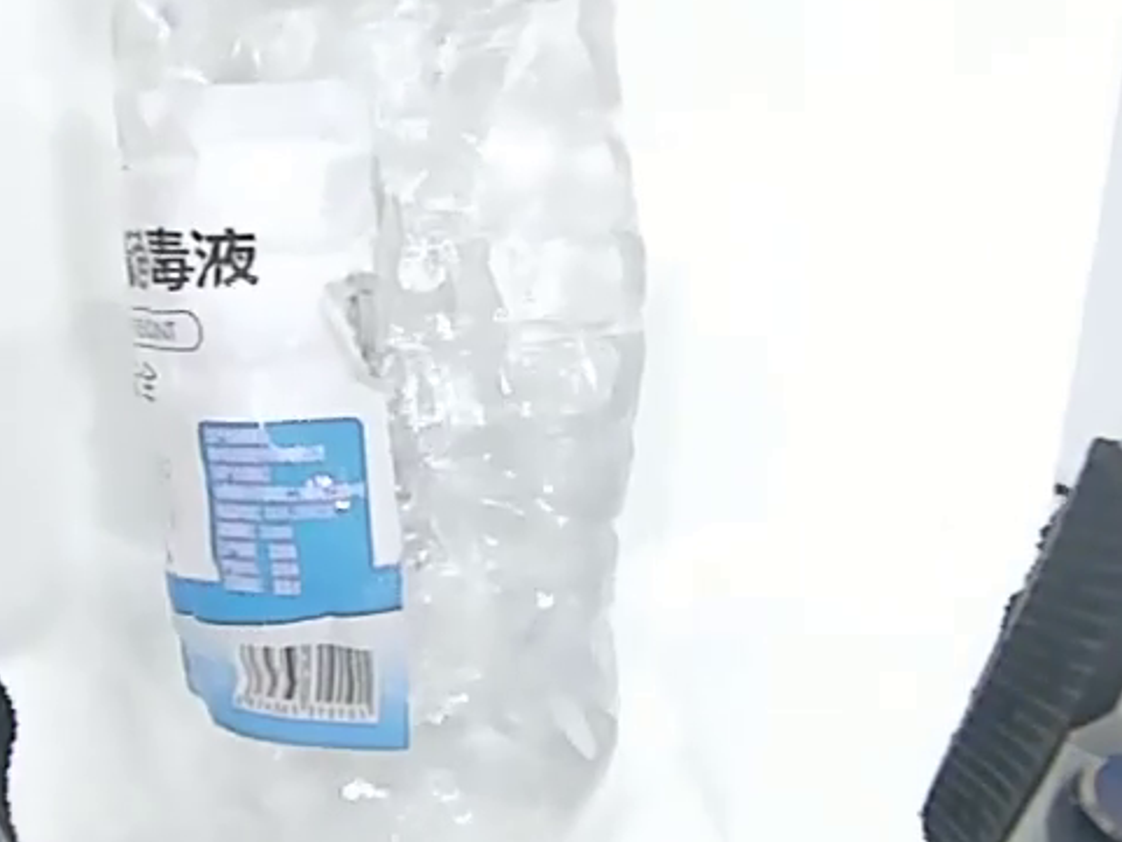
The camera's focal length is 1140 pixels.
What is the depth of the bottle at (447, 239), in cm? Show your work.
Actual size ~ 7.4 cm
Edges: (124, 253), (634, 231)
Apparent size = sqrt((634 - 124)**2 + (253 - 231)**2) = 510 px
Distance = focal length * actual size / apparent size = 1140 * 7.4 / 510 = 16.5 cm
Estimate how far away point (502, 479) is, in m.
0.169
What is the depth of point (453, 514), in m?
0.167
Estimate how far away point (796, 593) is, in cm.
22.8
